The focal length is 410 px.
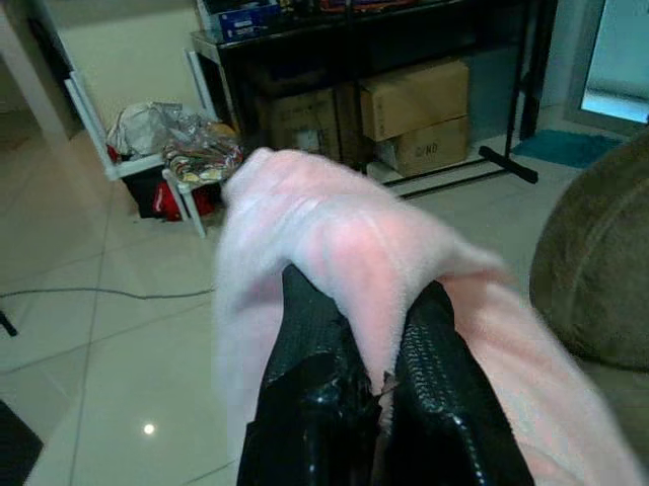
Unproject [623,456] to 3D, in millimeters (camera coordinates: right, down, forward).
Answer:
(73, 53, 102)

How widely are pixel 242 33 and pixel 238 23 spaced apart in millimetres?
232

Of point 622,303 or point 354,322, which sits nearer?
point 354,322

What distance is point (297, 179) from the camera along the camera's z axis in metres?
0.157

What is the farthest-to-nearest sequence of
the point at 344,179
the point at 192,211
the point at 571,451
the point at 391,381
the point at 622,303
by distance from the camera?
the point at 192,211 → the point at 622,303 → the point at 344,179 → the point at 571,451 → the point at 391,381

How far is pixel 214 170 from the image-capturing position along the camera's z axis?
57.79 inches

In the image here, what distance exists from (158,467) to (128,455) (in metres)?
0.090

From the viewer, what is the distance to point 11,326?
4.403ft

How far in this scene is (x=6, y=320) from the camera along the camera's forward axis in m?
1.335

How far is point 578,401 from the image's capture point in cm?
10.4

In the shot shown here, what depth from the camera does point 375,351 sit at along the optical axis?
2.43 inches

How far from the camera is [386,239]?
70 millimetres

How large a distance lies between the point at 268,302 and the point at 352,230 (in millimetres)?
47

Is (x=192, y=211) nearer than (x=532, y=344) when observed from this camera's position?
No

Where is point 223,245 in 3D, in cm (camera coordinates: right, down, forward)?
(-4.0, 0.2, 16.0)

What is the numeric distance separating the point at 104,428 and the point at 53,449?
0.121 metres

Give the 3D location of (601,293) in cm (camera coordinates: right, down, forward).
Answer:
(31.5, 6.0, 47.2)

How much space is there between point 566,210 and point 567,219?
0.012 m

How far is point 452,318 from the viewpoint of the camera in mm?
72

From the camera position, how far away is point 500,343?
0.350 feet

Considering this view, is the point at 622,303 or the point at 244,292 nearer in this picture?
the point at 244,292

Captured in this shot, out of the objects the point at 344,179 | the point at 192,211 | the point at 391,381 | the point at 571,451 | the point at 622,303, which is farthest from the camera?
the point at 192,211

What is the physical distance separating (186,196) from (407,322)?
1.557 meters
